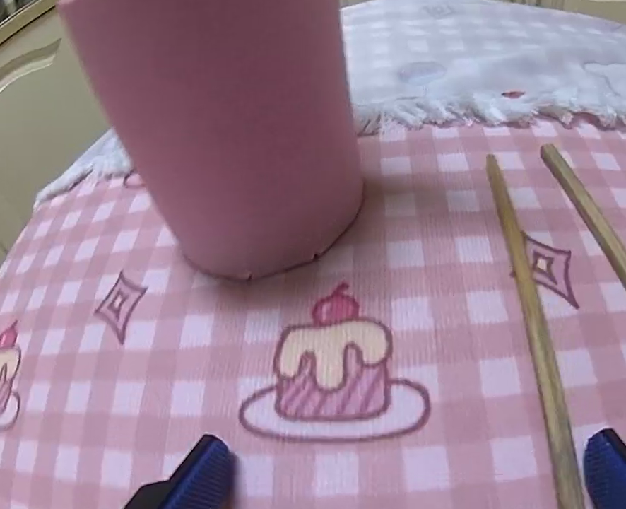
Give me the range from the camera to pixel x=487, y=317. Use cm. Pixel x=487, y=317 sits about 13 cm away.
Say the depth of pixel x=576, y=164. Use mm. Around 163 mm.
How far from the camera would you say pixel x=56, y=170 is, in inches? Its depth is about 36 in.
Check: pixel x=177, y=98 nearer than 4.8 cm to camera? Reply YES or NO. NO
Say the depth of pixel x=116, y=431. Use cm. Maybe 13 cm.
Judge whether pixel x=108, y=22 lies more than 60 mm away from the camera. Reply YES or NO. YES
